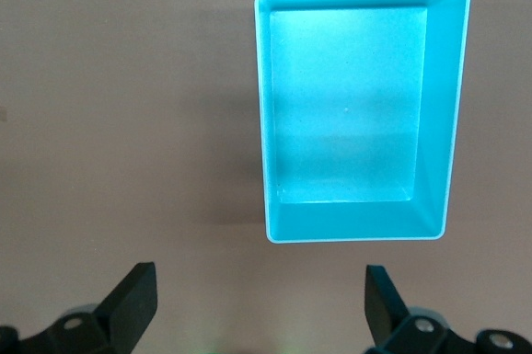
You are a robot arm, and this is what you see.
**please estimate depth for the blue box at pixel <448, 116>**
444mm

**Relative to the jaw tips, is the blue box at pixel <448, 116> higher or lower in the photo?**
higher

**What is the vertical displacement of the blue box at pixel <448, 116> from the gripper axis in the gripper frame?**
63mm up

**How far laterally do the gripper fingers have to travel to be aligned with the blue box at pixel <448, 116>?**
215mm right

